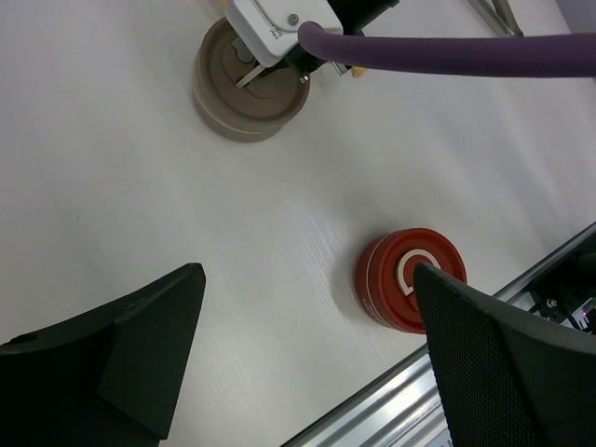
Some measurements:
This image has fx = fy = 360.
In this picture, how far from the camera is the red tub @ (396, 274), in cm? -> 38.7 cm
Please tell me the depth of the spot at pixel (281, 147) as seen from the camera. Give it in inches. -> 16.9 in
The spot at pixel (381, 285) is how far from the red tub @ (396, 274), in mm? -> 23 mm
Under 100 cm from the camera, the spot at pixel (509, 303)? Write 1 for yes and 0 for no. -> 1
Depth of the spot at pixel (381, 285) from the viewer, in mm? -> 377 mm
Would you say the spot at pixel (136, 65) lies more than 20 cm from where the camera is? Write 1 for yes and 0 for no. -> 1
